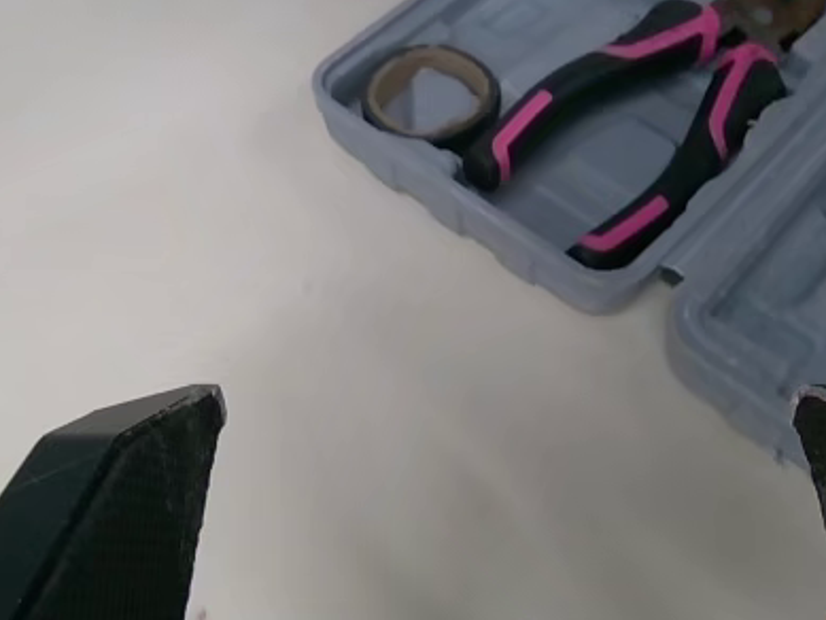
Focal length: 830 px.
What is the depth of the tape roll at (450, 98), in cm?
27.0
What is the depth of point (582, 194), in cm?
24.3
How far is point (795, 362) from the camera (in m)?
0.214
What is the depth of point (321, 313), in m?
0.230
